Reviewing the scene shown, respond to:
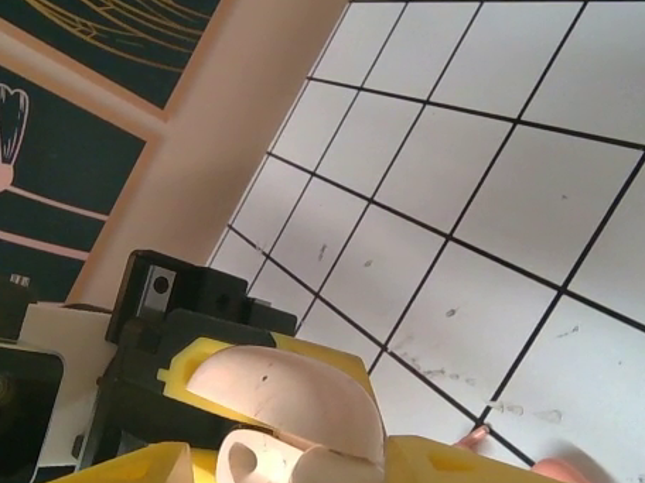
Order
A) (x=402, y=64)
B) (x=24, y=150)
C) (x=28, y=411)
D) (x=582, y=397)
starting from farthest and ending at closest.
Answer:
1. (x=24, y=150)
2. (x=402, y=64)
3. (x=582, y=397)
4. (x=28, y=411)

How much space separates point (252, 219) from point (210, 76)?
191 mm

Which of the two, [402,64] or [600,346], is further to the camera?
[402,64]

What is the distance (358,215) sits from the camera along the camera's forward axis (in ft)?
1.72

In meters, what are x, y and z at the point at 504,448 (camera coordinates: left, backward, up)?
(-0.113, -0.353, -0.129)

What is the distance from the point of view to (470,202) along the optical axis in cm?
44.3

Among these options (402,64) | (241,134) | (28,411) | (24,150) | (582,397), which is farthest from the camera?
(241,134)

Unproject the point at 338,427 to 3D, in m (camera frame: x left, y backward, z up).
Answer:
(-0.003, -0.107, -0.036)

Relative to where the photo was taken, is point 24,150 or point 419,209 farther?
point 24,150

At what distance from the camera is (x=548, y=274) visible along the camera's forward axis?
14.80 inches

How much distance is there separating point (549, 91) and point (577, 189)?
0.291ft

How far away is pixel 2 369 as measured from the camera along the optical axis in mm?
133

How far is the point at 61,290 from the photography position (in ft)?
2.21

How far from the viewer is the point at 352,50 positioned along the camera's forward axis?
0.63m

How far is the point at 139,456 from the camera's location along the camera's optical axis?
0.260 ft

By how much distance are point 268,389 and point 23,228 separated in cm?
61.6

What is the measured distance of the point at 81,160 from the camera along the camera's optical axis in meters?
0.64

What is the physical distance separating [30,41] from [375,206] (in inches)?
15.95

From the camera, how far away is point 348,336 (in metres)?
0.48

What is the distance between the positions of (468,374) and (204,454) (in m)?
0.28

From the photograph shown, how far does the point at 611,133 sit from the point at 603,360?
0.15 meters

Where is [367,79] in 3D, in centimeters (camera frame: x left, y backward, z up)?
(-4.5, -58.9, 16.7)

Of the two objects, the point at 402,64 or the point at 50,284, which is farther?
the point at 50,284
